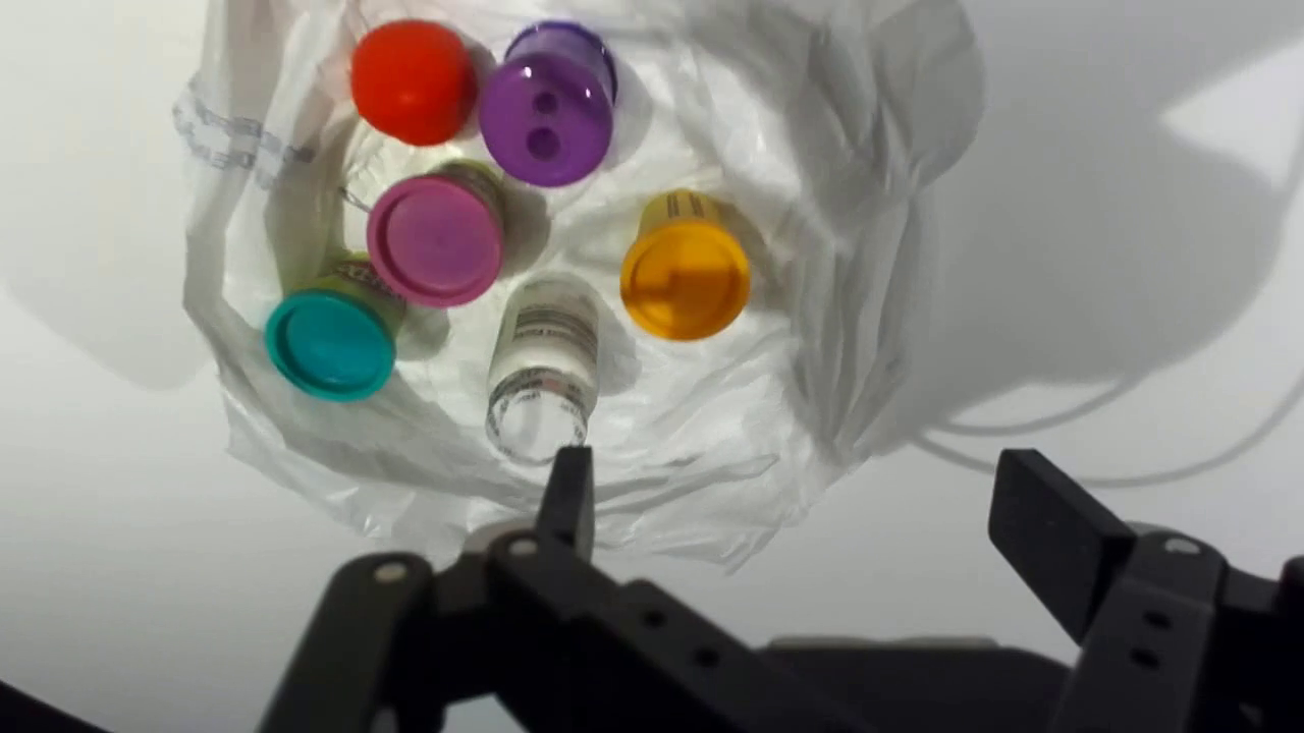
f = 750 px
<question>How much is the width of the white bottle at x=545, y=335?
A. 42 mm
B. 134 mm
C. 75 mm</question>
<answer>A</answer>
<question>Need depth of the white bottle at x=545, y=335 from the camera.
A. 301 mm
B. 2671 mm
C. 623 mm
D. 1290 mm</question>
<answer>A</answer>
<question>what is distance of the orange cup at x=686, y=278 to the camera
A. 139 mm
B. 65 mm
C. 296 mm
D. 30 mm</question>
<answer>C</answer>
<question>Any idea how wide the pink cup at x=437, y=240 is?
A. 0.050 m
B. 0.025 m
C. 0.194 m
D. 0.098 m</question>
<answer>A</answer>
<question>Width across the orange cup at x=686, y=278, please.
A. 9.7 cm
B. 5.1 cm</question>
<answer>B</answer>
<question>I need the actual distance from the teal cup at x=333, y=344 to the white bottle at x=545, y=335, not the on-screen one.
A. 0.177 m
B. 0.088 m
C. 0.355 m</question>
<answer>B</answer>
